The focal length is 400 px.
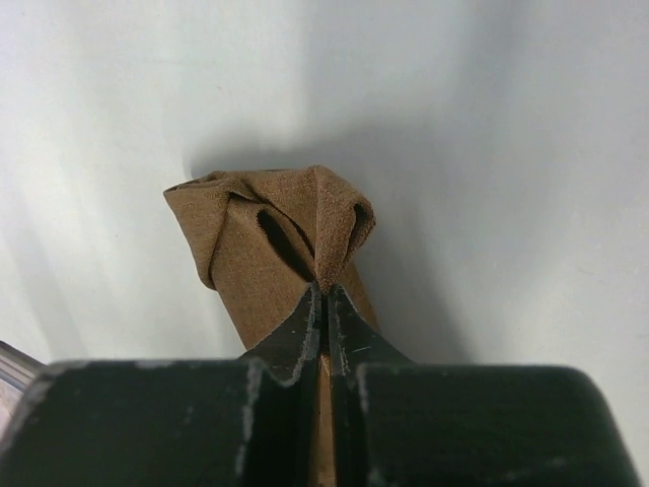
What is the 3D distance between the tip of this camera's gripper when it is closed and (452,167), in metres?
0.08

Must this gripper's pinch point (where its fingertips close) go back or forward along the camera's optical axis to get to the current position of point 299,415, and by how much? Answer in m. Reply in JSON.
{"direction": "back", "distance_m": 0.101}

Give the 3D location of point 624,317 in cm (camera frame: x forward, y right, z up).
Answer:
(17.2, 13.1, -3.5)

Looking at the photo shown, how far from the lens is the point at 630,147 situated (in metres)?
0.15

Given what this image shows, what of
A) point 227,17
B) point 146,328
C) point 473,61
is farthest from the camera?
point 146,328

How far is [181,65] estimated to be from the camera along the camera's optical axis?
0.22 m

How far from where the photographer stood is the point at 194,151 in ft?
0.80

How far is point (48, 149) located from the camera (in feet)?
1.01

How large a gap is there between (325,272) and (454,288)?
8.8 centimetres

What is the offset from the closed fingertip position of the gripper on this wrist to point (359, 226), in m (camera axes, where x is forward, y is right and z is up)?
(0.008, 0.013, 0.022)

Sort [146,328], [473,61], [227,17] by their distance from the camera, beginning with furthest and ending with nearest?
1. [146,328]
2. [227,17]
3. [473,61]

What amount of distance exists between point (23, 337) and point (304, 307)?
0.57m

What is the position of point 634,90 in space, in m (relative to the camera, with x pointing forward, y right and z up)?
(0.140, 0.110, 0.053)

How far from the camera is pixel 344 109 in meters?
0.19

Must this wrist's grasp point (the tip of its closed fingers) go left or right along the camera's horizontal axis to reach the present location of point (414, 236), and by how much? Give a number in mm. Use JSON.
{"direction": "right", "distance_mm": 45}

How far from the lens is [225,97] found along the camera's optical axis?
0.22 meters

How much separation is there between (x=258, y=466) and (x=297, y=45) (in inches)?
7.46

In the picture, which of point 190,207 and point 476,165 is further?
point 190,207

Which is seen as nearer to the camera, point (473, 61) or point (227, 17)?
point (473, 61)

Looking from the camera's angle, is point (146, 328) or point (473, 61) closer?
point (473, 61)

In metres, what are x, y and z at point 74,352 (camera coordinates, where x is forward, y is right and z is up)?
(0.447, -0.294, -0.132)

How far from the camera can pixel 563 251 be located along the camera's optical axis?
0.17 metres

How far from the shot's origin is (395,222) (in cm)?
20.4

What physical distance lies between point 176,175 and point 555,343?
24.0 cm

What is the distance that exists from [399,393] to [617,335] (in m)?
0.19

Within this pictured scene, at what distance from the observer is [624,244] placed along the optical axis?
161 millimetres

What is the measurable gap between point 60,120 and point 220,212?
18.1 cm
